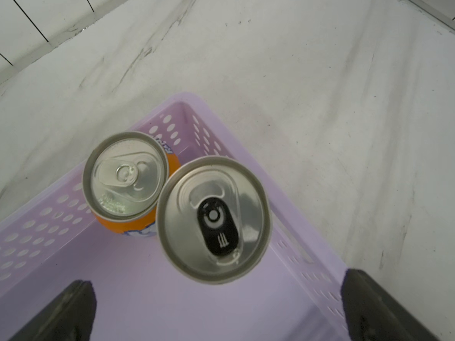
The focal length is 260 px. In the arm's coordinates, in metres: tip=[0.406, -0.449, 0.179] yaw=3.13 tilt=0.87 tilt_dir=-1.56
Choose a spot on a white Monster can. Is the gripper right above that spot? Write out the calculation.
White Monster can: pixel (215, 218)
Spot straight below the gripper: (203, 285)
Offset right in the image ~ 0.006 m
Offset up in the image ~ 0.025 m
Image right, in the arm's axes = (cos(yaw), sin(yaw)) = (cos(3.13), sin(3.13)) = (-1.000, 0.012)
Image up, in the arm's axes = (-sin(yaw), cos(yaw)) = (-0.012, -1.000)
Move = offset right * image right + offset up * image up = 0.006 * (-1.000, 0.012) + 0.025 * (-0.012, -1.000) = (-0.006, -0.025) m
New position = tip + move = (0.406, -0.449) + (-0.006, -0.025) = (0.400, -0.474) m
Distance to move = sqrt((-0.006)**2 + (-0.025)**2) = 0.026 m
Lined up (within 0.02 m)? 0.026 >= 0.02, so no
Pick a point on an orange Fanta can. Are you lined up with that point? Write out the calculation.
Orange Fanta can: pixel (125, 176)
Spot straight below the gripper: (203, 285)
Offset right in the image ~ -0.048 m
Offset up in the image ~ 0.052 m
Image right, in the arm's axes = (cos(yaw), sin(yaw)) = (cos(3.13), sin(3.13)) = (-1.000, 0.012)
Image up, in the arm's axes = (-sin(yaw), cos(yaw)) = (-0.012, -1.000)
Move = offset right * image right + offset up * image up = -0.048 * (-1.000, 0.012) + 0.052 * (-0.012, -1.000) = (0.047, -0.053) m
New position = tip + move = (0.406, -0.449) + (0.047, -0.053) = (0.453, -0.502) m
Distance to move = sqrt(0.047**2 + (-0.053)**2) = 0.071 m
Lined up (within 0.02 m)? 0.071 >= 0.02, so no
